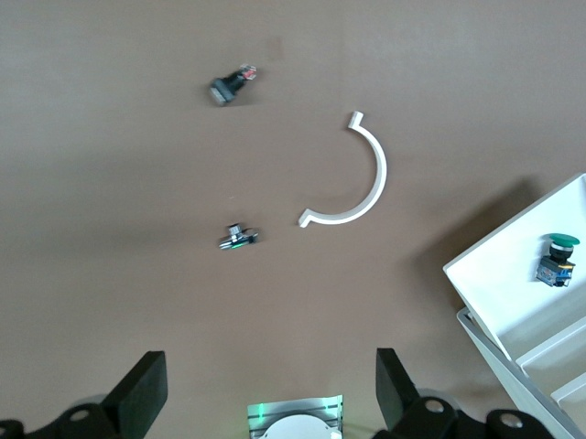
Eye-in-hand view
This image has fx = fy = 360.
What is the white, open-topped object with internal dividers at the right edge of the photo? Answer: Tray
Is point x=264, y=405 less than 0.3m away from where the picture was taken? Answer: no
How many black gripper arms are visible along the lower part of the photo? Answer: Two
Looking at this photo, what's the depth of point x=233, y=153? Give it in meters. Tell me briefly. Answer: The scene depth at point x=233, y=153 is 0.534m.
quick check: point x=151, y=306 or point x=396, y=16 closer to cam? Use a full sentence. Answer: From the camera's viewpoint, the closer of point x=151, y=306 and point x=396, y=16 is point x=396, y=16.
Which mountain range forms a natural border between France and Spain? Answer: The Pyrenees form a natural border between France and Spain.
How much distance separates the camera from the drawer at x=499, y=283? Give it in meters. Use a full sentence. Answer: The range from the camera to the drawer at x=499, y=283 is 0.563m.
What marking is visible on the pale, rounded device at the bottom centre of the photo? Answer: Bright green streaks
